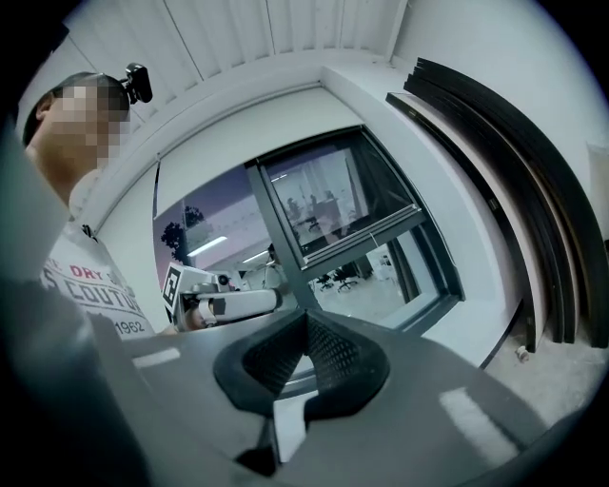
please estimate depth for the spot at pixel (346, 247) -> About 73.8 cm from the camera.
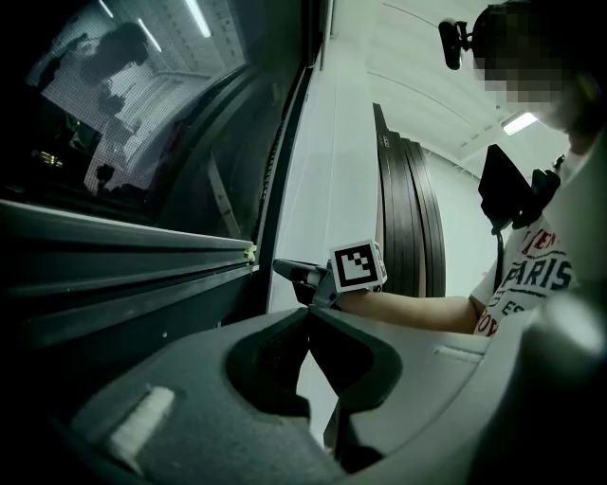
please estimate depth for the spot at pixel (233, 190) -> About 20.3 cm from the camera.
